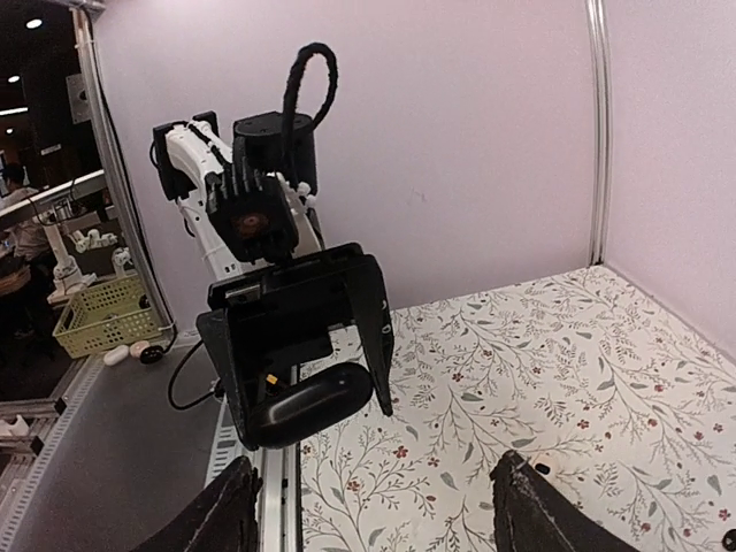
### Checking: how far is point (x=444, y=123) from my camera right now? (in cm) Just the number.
70.7

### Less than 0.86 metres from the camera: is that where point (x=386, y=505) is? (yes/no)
yes

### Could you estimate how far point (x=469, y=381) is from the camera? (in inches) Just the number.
22.5

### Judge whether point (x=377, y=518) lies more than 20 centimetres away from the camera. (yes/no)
yes

